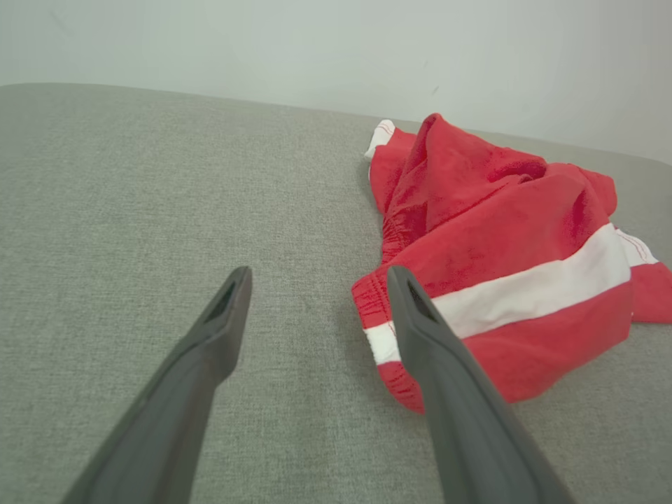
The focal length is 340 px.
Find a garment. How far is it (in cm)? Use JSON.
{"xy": [537, 278], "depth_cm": 17.6}
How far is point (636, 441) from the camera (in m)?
0.168
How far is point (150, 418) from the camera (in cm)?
6.1
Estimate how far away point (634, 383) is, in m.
0.192
